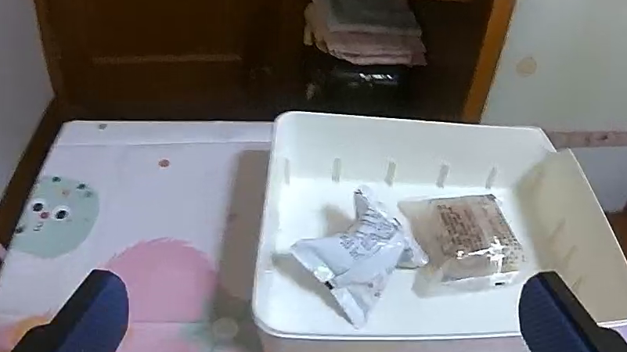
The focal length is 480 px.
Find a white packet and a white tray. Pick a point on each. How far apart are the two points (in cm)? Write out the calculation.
White packet: pixel (353, 262), depth ≈ 39.2 cm
White tray: pixel (322, 156), depth ≈ 51.5 cm
Gap across the image ≈ 8.8 cm
Depth gap = 51.5 − 39.2 = 12.3 cm
Straight-line distance = √(gap across the image² + depth gap²) = √(8.8² + 12.3²) = 15.1 cm
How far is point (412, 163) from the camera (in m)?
0.520
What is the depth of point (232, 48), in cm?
163.1
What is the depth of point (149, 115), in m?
1.728
